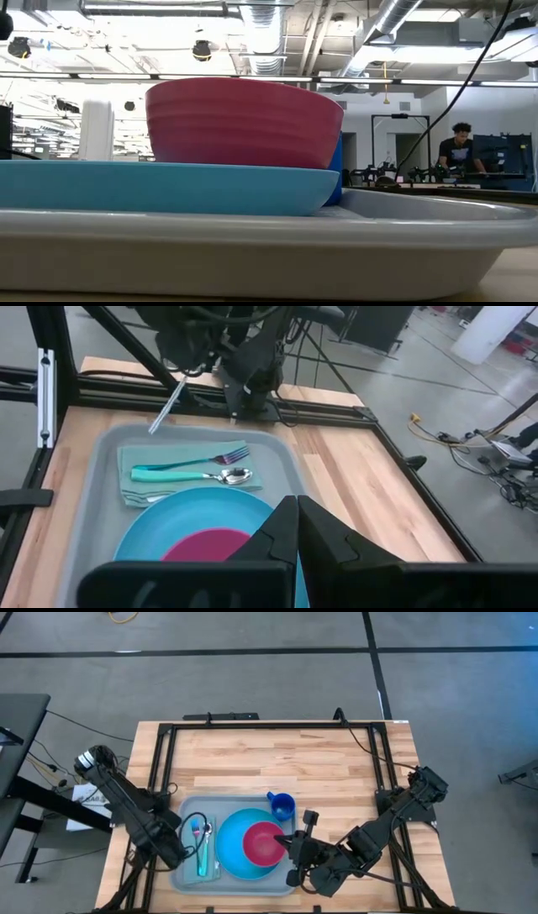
the surface at (278,490) range from camera: 511 mm
the fork at (198,460) range from camera: 494 mm
the surface at (114,474) range from camera: 429 mm
the teal-handled spoon at (189,476) range from camera: 459 mm
the surface at (484,476) range from camera: 2657 mm
